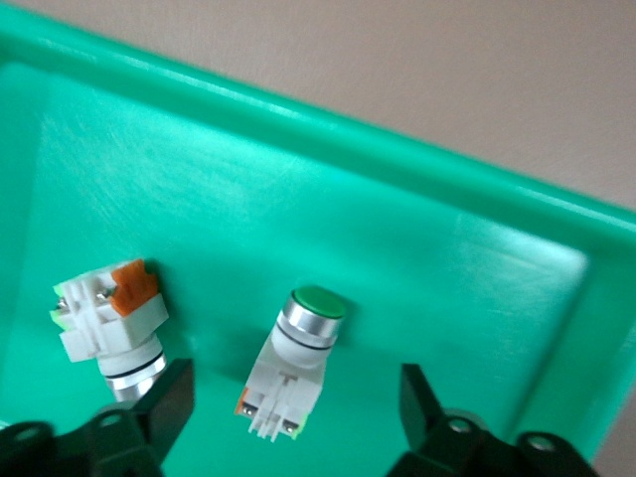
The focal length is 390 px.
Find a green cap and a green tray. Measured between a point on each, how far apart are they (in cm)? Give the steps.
Green cap: at (319, 300), depth: about 17.6 cm
Green tray: at (487, 275), depth: about 18.3 cm
Offset in the image plane: about 8.1 cm
Depth offset = 18.3 - 17.6 = 0.7 cm
Total distance = sqrt(offset in the image plane^2 + depth offset^2) = sqrt(8.1^2 + 0.7^2) = 8.1 cm
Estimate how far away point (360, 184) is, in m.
0.178
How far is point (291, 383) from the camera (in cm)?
16.2
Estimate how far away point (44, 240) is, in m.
0.195
